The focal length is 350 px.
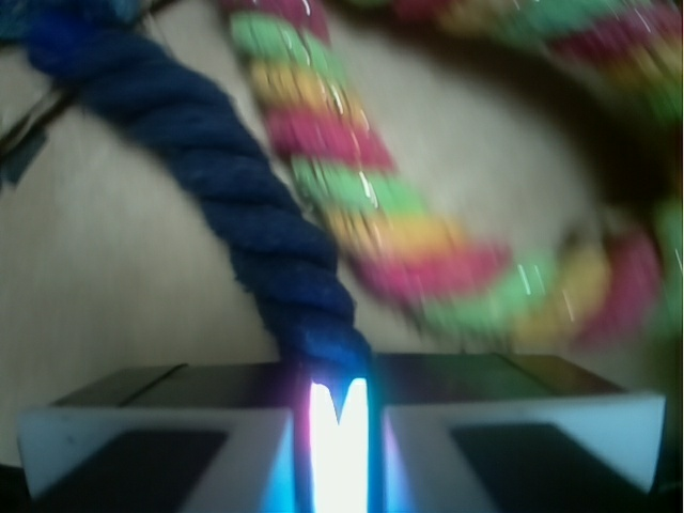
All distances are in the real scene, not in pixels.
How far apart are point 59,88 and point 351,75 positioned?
64 mm

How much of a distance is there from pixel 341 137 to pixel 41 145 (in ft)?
0.21

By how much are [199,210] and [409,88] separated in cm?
5.4

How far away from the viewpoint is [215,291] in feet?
0.24

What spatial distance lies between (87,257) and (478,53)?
0.10m

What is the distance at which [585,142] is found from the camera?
3.17 inches

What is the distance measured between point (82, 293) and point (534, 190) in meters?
0.10

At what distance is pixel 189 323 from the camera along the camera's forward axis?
74 mm

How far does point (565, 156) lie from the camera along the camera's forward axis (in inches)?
3.24

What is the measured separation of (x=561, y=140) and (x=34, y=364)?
130 mm

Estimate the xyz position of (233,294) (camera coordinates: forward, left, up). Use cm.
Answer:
(7.5, 1.9, -0.7)

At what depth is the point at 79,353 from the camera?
7.1cm

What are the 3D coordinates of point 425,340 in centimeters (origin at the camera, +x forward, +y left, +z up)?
(7.7, -2.2, -1.7)

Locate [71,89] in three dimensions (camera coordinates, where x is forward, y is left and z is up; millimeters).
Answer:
(71, 55, 37)

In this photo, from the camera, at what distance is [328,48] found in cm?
7.7

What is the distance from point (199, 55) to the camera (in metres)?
0.07

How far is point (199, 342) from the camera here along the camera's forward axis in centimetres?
7.4

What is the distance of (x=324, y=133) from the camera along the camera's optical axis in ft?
0.24
